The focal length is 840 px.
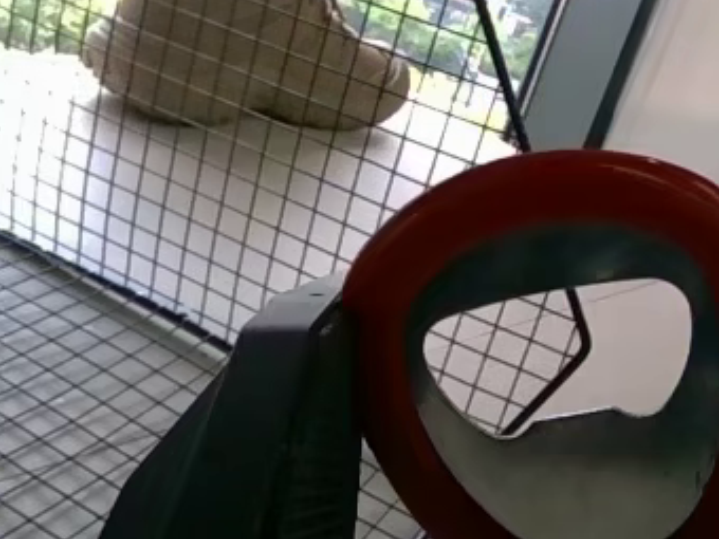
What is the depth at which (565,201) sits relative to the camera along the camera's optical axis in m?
0.078

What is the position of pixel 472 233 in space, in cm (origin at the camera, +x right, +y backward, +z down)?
(1.1, -8.2, -0.4)

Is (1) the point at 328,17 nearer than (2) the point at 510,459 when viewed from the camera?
No

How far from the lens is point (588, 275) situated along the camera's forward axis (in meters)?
0.091

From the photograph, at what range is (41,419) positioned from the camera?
0.276 metres

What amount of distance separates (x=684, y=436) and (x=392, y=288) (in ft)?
0.121

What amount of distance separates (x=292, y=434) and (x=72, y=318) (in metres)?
0.277

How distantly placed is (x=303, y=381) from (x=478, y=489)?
31mm

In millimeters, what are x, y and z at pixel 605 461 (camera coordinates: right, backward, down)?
(30, -99, 23)

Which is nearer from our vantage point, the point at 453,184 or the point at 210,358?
the point at 453,184

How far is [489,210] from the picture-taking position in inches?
3.19

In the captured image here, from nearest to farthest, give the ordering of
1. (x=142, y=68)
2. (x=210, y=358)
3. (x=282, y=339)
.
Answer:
(x=282, y=339) < (x=210, y=358) < (x=142, y=68)

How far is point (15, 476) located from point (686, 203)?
0.745ft

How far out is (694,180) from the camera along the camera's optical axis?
0.079 meters

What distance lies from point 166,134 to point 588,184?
1.593ft

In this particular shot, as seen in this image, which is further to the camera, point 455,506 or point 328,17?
point 328,17

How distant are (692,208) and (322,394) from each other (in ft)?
0.125

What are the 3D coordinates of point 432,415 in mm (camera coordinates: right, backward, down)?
(8, -93, 16)

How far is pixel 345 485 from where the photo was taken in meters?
0.082

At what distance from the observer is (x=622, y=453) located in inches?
3.88

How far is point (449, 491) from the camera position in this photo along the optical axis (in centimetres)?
9.0

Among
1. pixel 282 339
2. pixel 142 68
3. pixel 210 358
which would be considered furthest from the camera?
pixel 142 68

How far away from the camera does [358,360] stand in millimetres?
89
